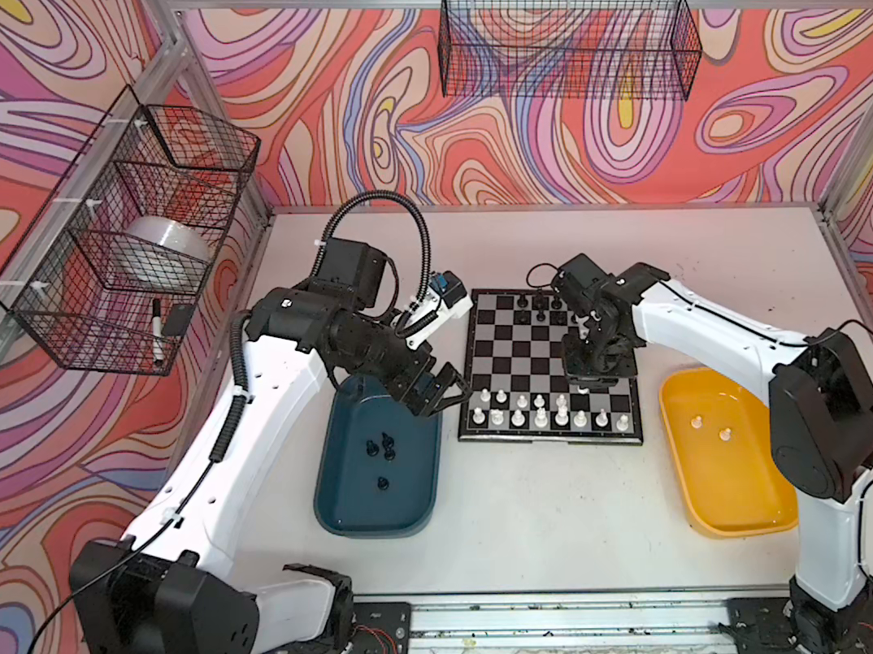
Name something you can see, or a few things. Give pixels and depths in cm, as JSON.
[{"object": "black pieces in teal tray", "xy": [388, 448], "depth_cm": 89.2}]
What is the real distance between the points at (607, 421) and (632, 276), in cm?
32.1
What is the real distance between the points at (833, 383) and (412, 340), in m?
0.431
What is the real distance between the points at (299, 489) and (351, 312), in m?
0.387
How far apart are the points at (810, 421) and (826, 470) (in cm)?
4.8
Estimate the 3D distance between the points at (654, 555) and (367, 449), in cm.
44.0
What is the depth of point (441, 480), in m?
0.893
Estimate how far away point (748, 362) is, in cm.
55.1
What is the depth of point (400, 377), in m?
0.666
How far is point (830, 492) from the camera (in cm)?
51.8
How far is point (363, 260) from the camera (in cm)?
61.5
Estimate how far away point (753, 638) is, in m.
0.742
